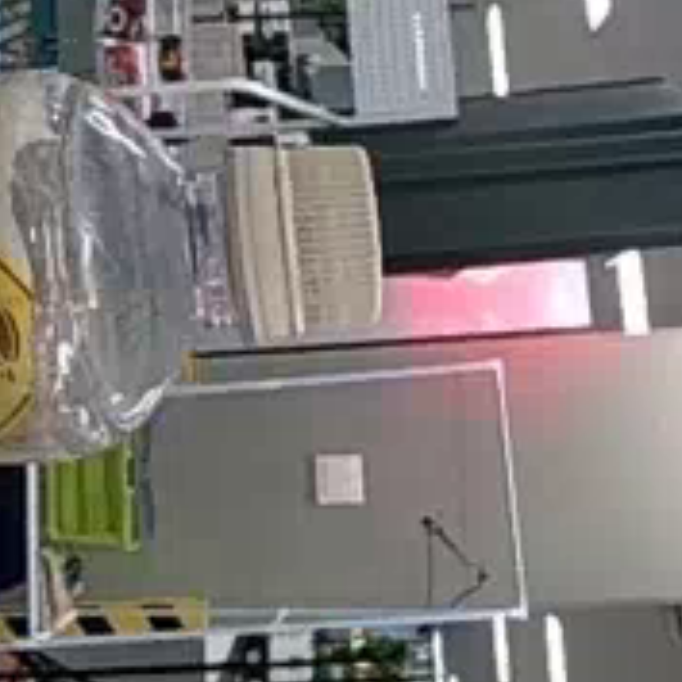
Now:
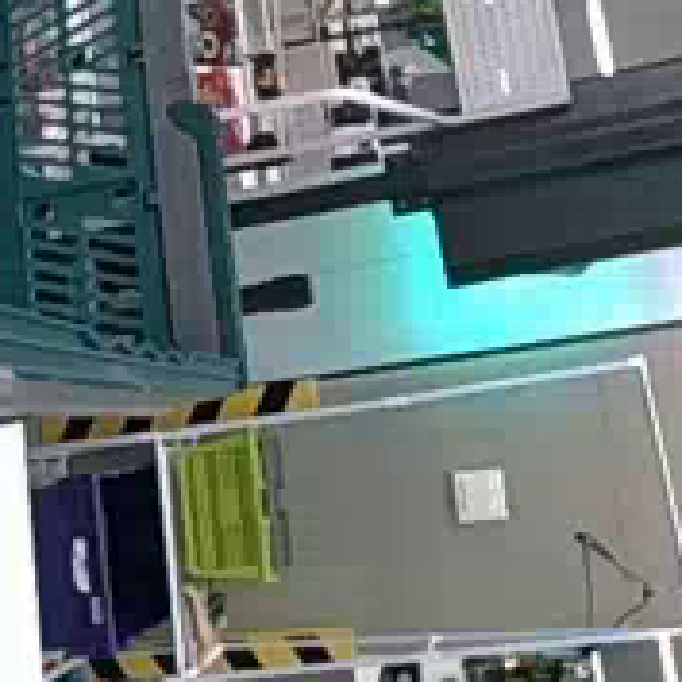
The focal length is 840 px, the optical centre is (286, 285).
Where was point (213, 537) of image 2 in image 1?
[77, 502]
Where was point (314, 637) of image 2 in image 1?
[168, 607]
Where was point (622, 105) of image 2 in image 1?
[504, 127]
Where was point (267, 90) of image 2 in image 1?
[171, 72]
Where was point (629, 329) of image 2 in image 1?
[496, 334]
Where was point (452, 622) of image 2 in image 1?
[300, 596]
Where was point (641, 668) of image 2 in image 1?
[476, 647]
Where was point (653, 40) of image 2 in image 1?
[542, 62]
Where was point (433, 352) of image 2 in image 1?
[308, 340]
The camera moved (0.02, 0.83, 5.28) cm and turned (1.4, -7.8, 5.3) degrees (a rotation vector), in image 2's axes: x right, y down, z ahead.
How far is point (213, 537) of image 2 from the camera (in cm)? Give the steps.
Match in image 1: (77, 502)
Lens distortion: small
With the camera's turn undone = (77, 502) rotated by (-1.4, 7.8, -5.3) degrees = (215, 532)
Shift in y = 532 − 537 = -5 px, too small to triangulate
Estimated depth ≈ 192.2 cm
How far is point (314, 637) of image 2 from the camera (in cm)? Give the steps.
Match in image 1: (168, 607)
Lens distortion: small
With the camera's turn undone = (168, 607) rotated by (-1.4, 7.8, -5.3) degrees = (314, 633)
Shift in y = 633 − 637 = -4 px, too small to triangulate
Estimated depth ≈ 208.7 cm
